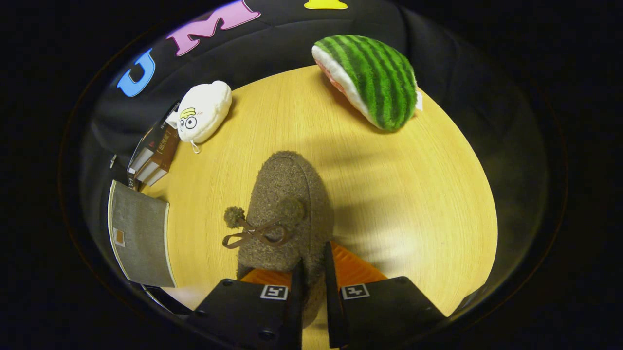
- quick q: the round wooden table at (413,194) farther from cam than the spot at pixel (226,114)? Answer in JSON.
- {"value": false}
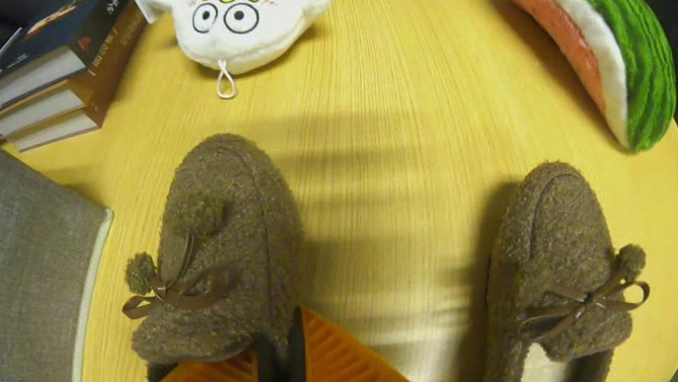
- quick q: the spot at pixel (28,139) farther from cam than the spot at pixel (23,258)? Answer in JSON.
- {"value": true}
